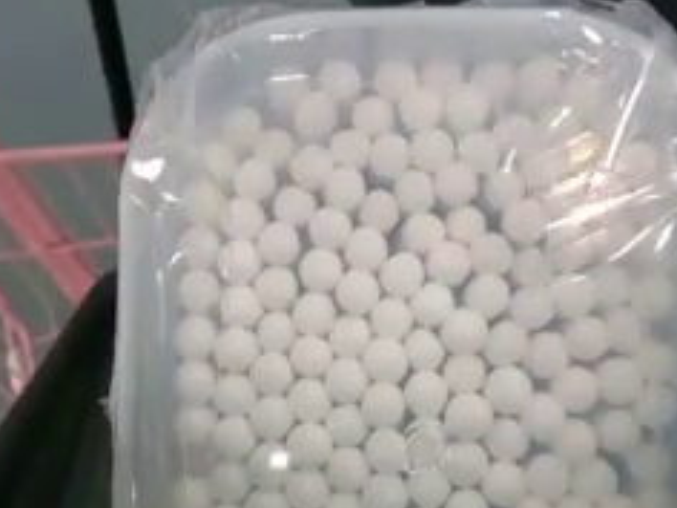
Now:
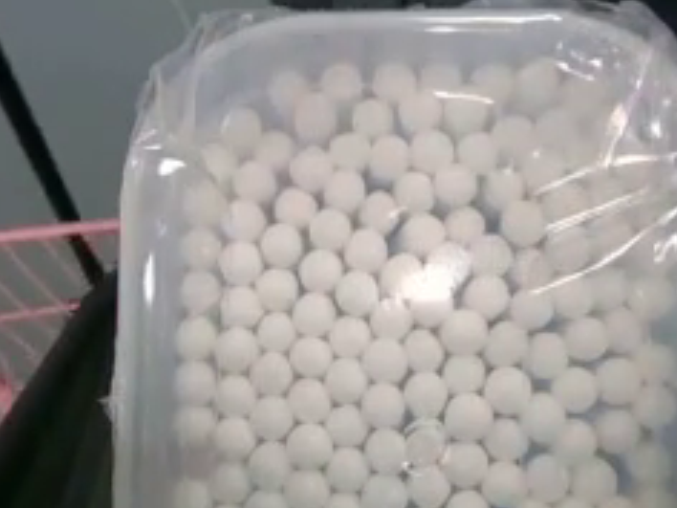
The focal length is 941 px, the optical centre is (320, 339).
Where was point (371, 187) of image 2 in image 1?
moved
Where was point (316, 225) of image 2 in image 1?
moved
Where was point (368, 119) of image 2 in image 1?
moved
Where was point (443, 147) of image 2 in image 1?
moved
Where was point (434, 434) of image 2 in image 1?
moved
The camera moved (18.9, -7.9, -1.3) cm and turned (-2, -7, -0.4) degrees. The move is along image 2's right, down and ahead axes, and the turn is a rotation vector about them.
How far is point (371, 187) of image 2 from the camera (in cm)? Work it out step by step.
Match in image 1: it moved, so can't triangulate
Depth by eye ≈ 11.8 cm
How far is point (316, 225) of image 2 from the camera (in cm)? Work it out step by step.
Match in image 1: it moved, so can't triangulate
Depth by eye ≈ 11.6 cm
